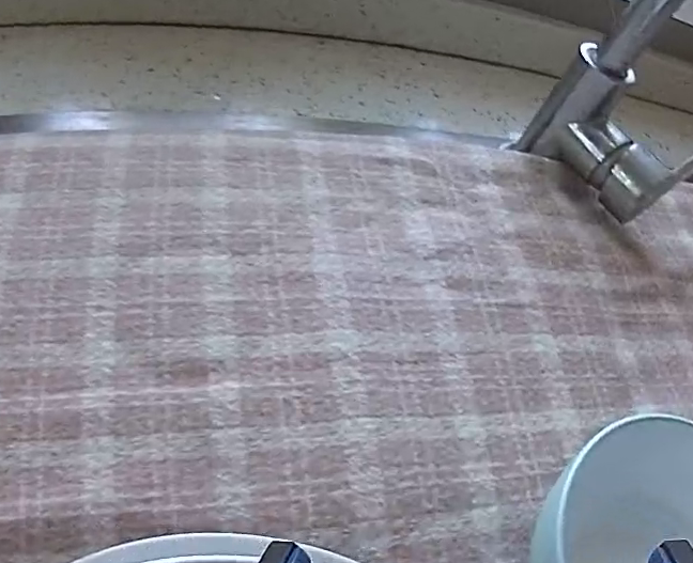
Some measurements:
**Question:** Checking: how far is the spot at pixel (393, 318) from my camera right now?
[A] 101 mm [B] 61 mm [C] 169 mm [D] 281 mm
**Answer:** D

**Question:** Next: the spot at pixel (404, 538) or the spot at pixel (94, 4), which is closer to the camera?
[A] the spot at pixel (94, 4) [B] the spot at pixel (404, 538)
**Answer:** B

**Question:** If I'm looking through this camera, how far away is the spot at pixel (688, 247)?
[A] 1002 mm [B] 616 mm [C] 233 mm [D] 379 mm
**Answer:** D

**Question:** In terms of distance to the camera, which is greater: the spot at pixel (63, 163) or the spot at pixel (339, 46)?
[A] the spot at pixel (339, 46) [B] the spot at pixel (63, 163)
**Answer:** A

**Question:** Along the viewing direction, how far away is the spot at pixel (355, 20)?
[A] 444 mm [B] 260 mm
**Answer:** A

